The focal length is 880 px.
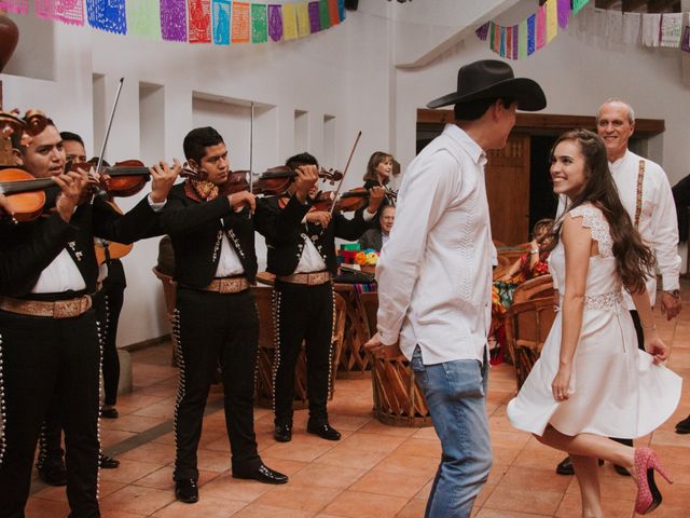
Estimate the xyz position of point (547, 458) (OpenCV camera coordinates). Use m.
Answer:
(0.94, 0.93, 4.11)

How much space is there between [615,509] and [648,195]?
129 cm

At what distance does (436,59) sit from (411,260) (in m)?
8.79

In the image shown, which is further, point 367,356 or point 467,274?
point 367,356

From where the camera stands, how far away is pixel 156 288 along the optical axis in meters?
6.99

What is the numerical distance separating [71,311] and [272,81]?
5.71m

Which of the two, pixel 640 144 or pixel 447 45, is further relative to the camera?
pixel 640 144

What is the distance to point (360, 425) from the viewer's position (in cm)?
472

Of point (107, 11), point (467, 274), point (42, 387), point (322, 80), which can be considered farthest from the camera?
point (322, 80)

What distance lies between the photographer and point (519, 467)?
13.1 feet

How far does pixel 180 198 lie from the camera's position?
3.54m

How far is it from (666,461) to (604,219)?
1.65 metres

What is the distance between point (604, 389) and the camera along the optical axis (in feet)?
9.74

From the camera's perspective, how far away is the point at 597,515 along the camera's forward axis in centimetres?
305

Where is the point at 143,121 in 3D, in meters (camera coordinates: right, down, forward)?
(-1.59, -1.09, 6.97)

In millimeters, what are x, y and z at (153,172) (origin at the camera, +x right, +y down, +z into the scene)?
(-704, -319, 3234)

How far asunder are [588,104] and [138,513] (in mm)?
9729

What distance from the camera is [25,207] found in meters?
2.64

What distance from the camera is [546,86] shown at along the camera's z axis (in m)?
11.5

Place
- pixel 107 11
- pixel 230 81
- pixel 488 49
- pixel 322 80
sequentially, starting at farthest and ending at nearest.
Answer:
pixel 488 49
pixel 322 80
pixel 230 81
pixel 107 11

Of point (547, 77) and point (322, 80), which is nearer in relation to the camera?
point (322, 80)

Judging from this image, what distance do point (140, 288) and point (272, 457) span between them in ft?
9.74

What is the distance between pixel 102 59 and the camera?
6223 millimetres
